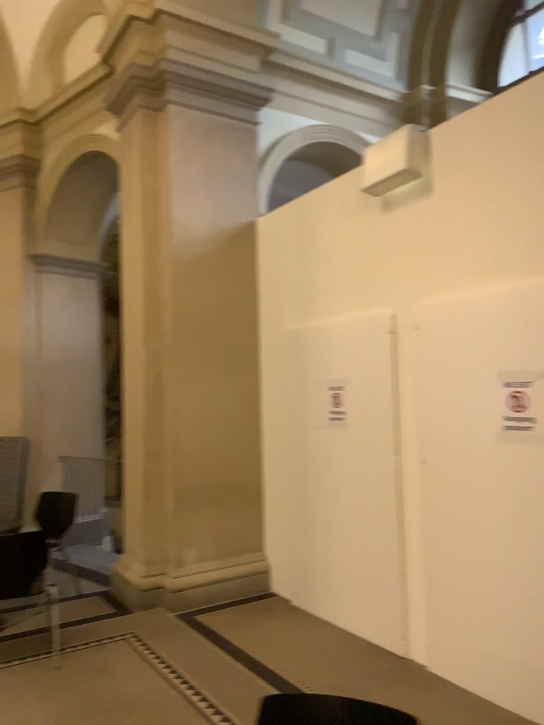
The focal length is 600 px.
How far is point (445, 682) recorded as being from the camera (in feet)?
10.7

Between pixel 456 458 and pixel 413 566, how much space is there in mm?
746

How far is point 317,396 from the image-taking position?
4.39 meters

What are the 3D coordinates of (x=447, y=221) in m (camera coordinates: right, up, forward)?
(0.99, 0.79, 3.42)

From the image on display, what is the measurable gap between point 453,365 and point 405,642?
1.69 metres

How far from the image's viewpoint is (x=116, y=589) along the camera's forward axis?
451cm

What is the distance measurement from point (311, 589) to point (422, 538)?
4.10 ft

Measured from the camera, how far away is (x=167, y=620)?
4.23 metres

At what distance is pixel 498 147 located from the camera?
10.3 feet

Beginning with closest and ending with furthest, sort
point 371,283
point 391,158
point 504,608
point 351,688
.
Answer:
point 504,608
point 351,688
point 391,158
point 371,283

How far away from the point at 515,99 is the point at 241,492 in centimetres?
341

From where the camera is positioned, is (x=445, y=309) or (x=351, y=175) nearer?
(x=445, y=309)

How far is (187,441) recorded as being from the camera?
4.77 m

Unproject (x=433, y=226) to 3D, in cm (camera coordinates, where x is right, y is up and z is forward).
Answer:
(93, 78, 351)

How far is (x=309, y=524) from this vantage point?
449cm

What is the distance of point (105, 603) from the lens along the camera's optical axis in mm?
4445

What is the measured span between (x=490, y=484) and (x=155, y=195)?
134 inches

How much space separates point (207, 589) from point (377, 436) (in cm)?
192

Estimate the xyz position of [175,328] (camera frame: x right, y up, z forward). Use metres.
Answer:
(-0.77, 0.25, 4.77)

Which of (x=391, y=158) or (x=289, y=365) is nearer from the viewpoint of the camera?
(x=391, y=158)

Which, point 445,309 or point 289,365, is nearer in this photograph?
point 445,309

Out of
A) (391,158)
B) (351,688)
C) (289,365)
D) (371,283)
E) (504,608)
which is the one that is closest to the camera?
(504,608)

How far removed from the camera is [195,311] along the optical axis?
4871 millimetres
